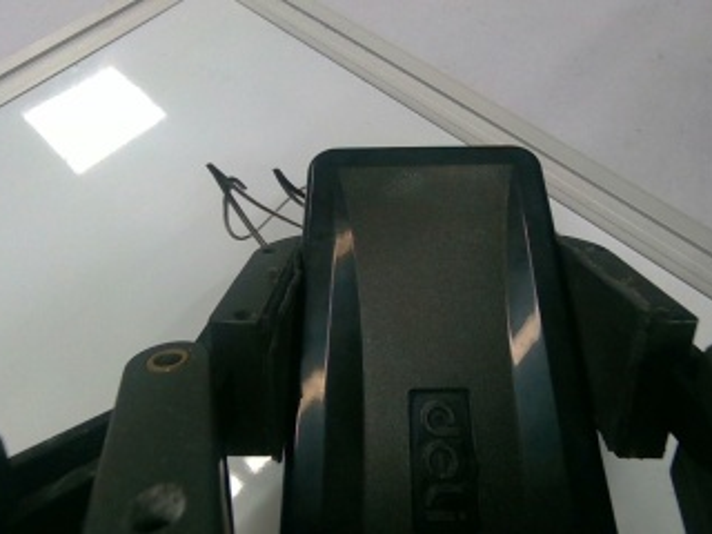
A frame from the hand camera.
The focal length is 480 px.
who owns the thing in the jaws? I can't tell who owns it from a photo.
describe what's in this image A dark gripper holds a black deli-branded object above a glossy white surface with a pale raised frame, with some thin dark wire sticking out behind the left jaw.
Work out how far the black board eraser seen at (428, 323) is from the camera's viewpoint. 8.1 centimetres
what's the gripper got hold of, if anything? a black deli-branded object
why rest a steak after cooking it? Resting lets the juices settle back into the meat so fewer run out when you cut it.
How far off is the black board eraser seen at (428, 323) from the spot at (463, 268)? 1.2 centimetres
